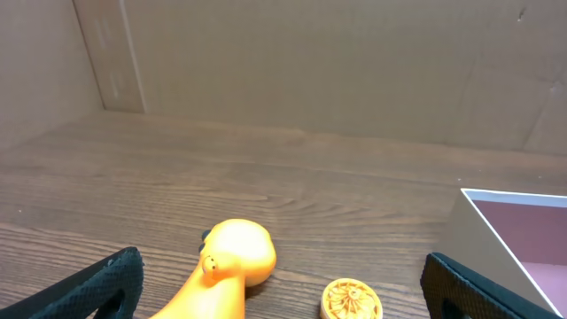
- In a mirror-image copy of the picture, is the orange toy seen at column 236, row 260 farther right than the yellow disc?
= yes
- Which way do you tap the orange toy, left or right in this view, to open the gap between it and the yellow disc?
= left
